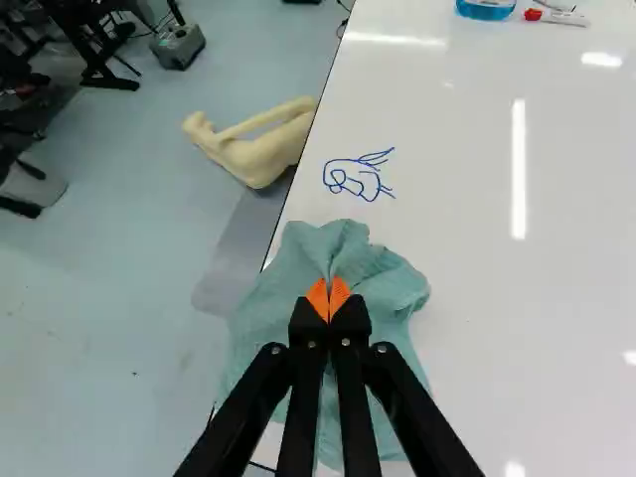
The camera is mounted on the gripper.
What is the distance between point <208, 287> and the small looping blue line drawing located at <359, 177>, measured point to point? Report lengths in centimeters. Round it. Leave out the unit.
102
Is it the small looping blue line drawing located at <359, 177> or point <70, 355> that's farther from the camera?
point <70, 355>
Looking at this photo, what's the depth of point <141, 444>? Report lengths in centimeters. Round it. Leave out the unit.
88
So is point <364, 332> further from the camera than 30 centimetres, would you say?
No
distance camera point <219, 12>
Report lengths in centimeters. Round it. Leave out the unit.
205
Check whether the distance from the camera to point <458, 286> is below 20 centimetres.
No
Find the depth of point <208, 287>. Report lengths in centimeters. Round it. Leave out the unit.
109
depth from camera for point <472, 217>
Report lengths in centimeters. Round it. Leave out the unit.
28
